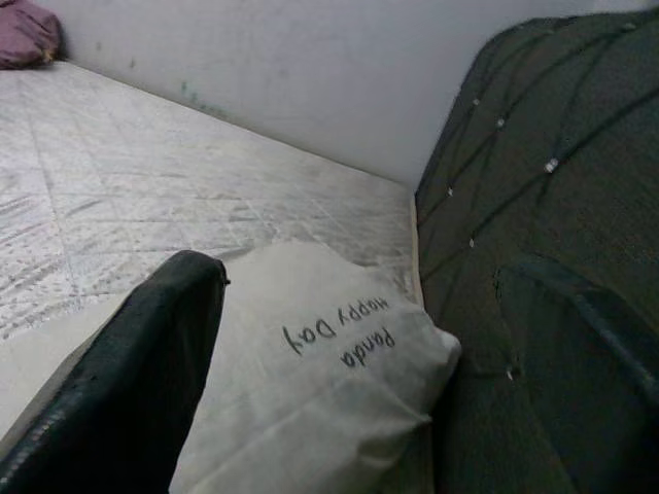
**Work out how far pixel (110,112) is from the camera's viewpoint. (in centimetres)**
About 115.6 cm.

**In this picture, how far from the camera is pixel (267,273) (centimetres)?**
That's 48.9 cm.

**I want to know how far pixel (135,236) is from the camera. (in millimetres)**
Looks like 732 mm.

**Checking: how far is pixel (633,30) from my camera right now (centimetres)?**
Estimated at 48.7 cm.

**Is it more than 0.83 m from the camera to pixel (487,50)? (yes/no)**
Yes.

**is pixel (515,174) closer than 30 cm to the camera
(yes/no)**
No.

